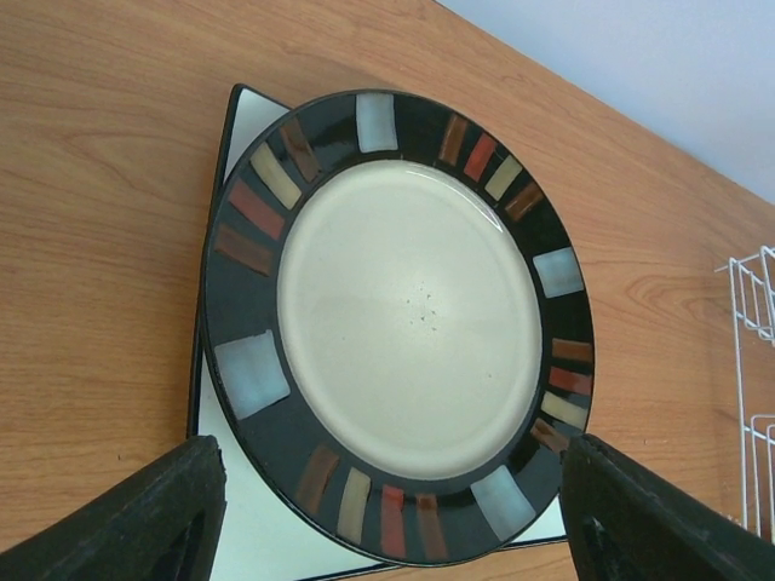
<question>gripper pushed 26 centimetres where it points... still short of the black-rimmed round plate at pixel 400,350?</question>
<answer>no</answer>
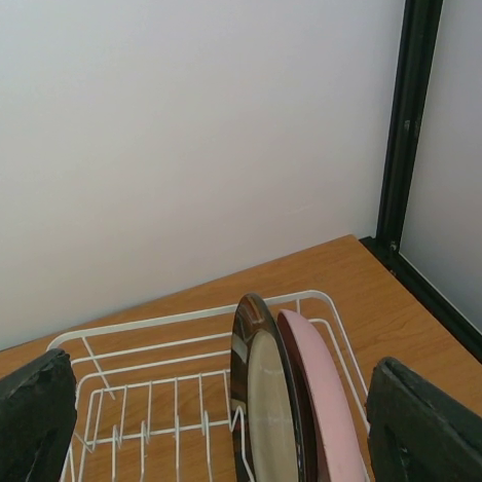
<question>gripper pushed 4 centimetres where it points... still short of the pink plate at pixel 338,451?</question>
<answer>yes</answer>
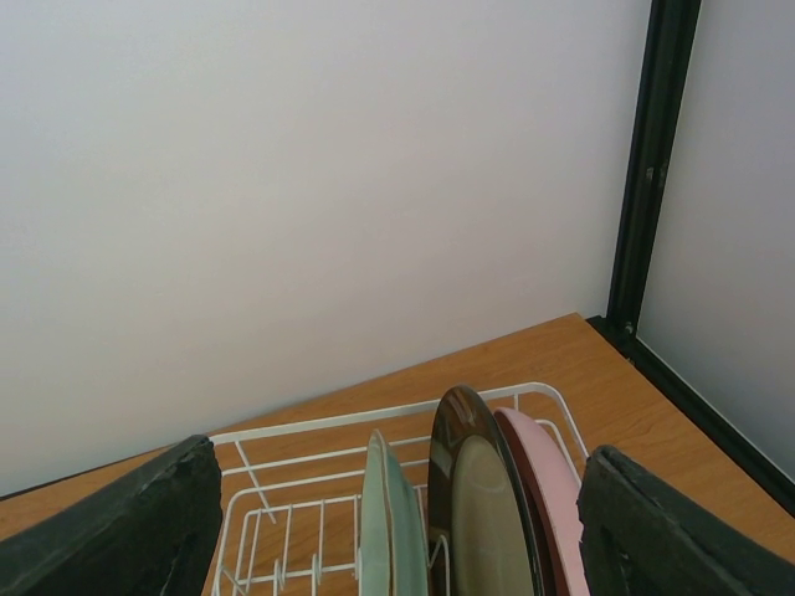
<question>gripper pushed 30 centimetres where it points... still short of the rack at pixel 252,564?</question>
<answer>no</answer>
